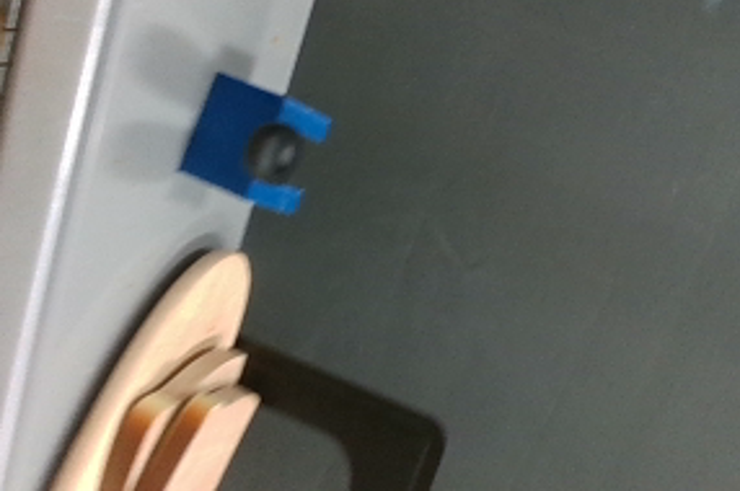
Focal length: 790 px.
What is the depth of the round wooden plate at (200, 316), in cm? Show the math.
Real span ≈ 13.4 cm
Opposite edges: (60, 468), (247, 267)
Apparent span = √((247 − 60)² + (468 − 267)²) = 275 px
Depth = focal length × real span ÷ apparent span = 790 × 13.4 ÷ 275 = 38.5 cm
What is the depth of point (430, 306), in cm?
60.5
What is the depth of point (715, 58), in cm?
54.1
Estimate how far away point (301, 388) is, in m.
0.460
